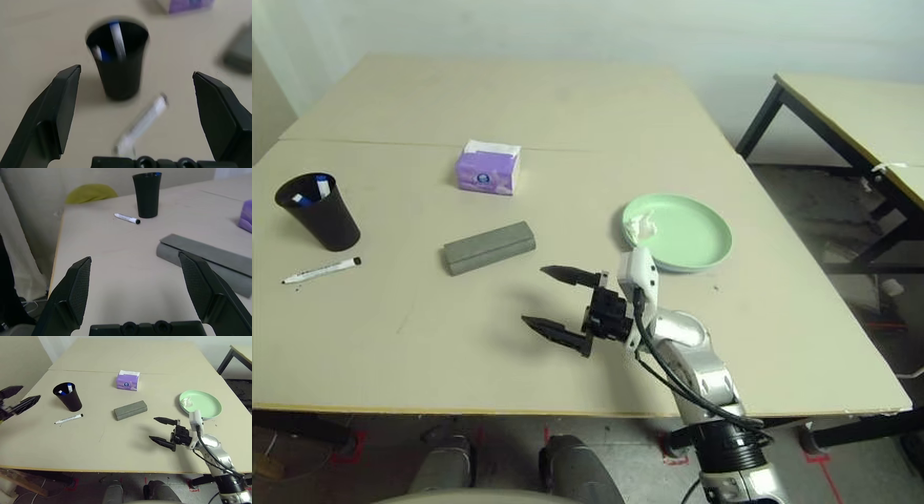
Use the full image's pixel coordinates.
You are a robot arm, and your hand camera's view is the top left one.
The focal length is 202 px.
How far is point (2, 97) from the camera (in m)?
0.371
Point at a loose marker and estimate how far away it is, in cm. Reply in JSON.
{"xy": [142, 123], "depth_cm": 31.7}
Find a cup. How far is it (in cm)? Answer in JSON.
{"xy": [119, 62], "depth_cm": 24.7}
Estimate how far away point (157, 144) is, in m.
0.294
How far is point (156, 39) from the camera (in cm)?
44.5
